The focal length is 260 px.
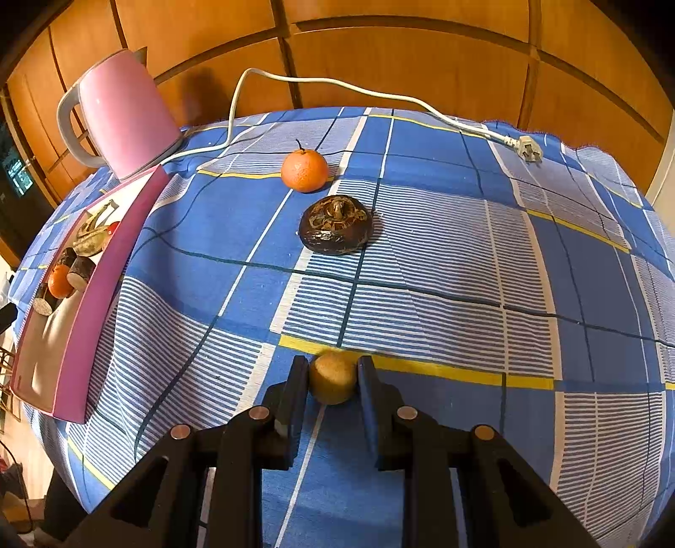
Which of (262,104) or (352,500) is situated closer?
(352,500)

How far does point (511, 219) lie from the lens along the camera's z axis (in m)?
0.17

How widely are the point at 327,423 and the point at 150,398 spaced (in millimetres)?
98

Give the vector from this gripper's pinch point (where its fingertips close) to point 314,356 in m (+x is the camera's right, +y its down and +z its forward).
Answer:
(-0.010, -0.004, 0.002)

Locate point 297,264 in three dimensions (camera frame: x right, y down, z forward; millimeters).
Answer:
(-22, -19, 167)

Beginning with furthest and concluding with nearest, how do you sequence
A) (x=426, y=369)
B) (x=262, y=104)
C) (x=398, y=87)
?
(x=262, y=104)
(x=398, y=87)
(x=426, y=369)

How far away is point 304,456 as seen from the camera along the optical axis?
4.01 inches

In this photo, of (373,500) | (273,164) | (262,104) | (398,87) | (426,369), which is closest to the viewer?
(373,500)

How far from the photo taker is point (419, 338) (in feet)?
0.43

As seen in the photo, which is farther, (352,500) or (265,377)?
(265,377)

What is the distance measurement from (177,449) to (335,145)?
289mm

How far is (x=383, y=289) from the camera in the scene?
0.15 meters

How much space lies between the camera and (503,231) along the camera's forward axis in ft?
0.54

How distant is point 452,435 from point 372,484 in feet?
0.16

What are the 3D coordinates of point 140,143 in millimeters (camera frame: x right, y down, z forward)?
(-298, -236, 270)

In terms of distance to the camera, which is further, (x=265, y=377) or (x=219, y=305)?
(x=219, y=305)

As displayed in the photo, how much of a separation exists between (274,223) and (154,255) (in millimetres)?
98

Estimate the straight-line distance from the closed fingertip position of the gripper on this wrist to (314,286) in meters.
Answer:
0.05

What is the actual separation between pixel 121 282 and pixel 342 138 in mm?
274

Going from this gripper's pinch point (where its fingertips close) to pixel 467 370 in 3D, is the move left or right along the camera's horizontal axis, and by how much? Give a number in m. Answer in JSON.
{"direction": "right", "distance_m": 0.069}

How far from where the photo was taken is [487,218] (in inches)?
6.81

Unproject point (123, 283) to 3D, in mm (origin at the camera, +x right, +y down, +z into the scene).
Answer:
(-151, -8, 144)

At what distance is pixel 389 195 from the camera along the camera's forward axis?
0.645 ft

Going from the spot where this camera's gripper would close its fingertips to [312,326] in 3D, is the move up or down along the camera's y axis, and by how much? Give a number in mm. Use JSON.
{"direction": "up", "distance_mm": 19}

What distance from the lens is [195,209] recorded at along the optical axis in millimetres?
213

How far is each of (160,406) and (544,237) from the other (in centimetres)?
29.4

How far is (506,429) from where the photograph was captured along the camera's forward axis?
0.10 m
